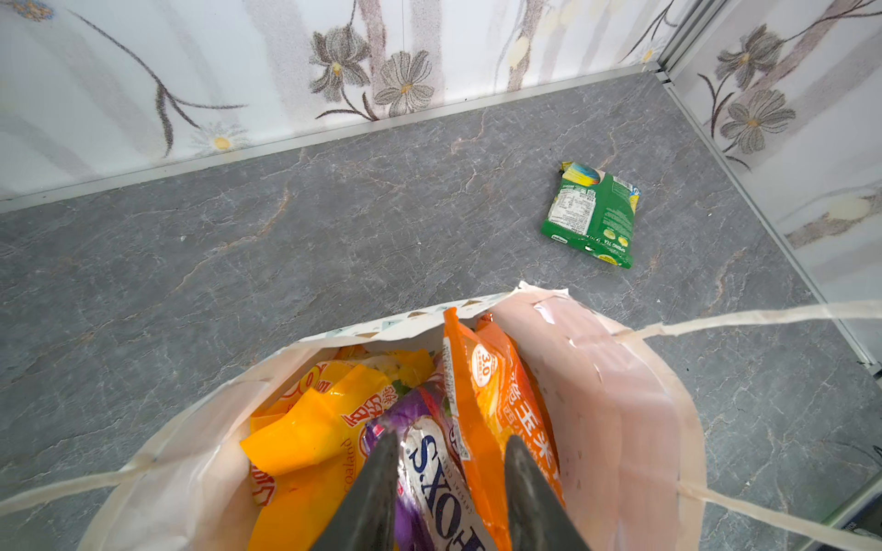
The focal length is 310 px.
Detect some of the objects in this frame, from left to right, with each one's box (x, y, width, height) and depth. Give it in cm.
1. yellow snack package: [240, 365, 157, 112]; 18.2 cm
2. yellow snack package: [248, 440, 109, 111]; 16.9 cm
3. yellow snack package: [260, 360, 97, 56]; 19.6 cm
4. green snack package: [541, 163, 99, 105]; 45.6 cm

